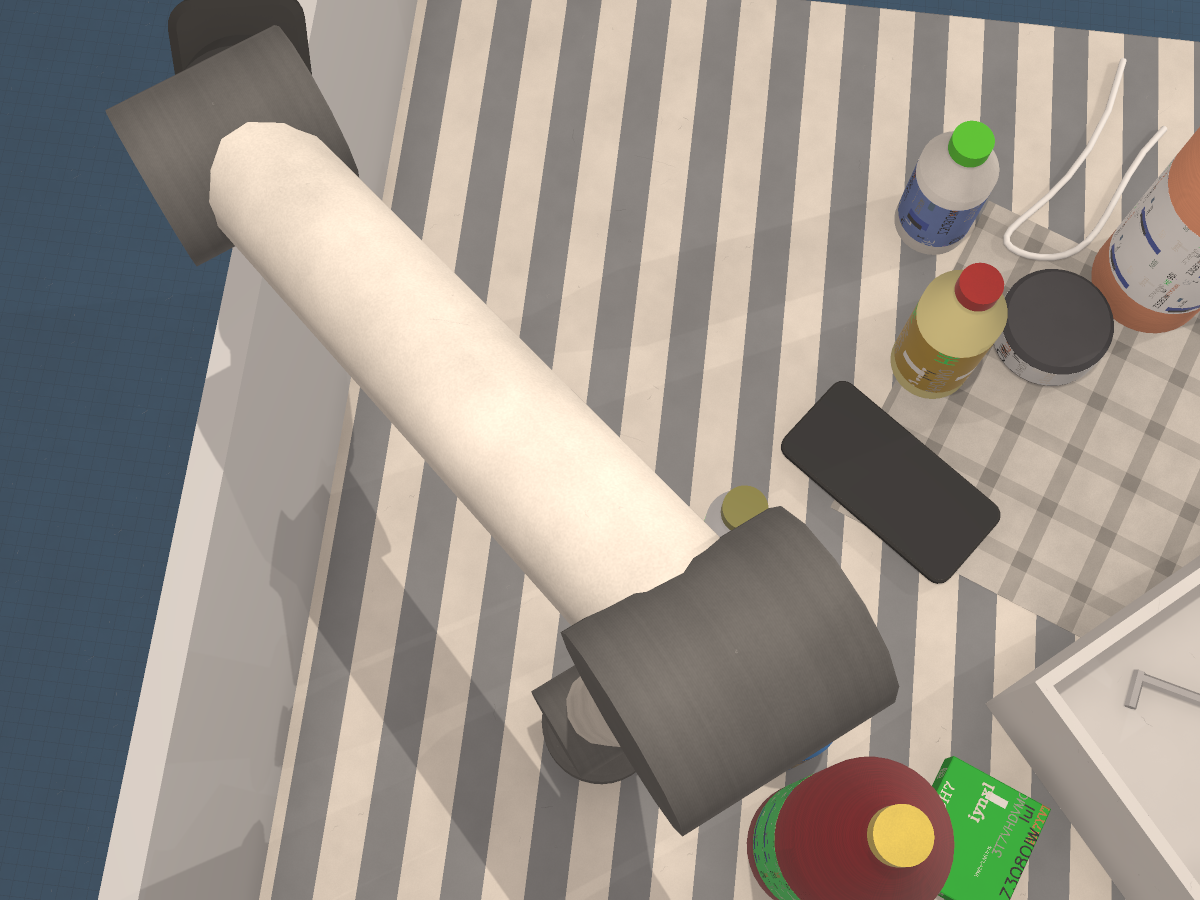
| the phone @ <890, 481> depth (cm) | 106.6 |
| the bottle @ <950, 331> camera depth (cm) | 98.5 |
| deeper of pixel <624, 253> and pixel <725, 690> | pixel <624, 253> |
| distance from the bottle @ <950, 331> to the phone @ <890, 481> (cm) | 13.5 |
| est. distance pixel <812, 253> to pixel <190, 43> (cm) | 60.9 |
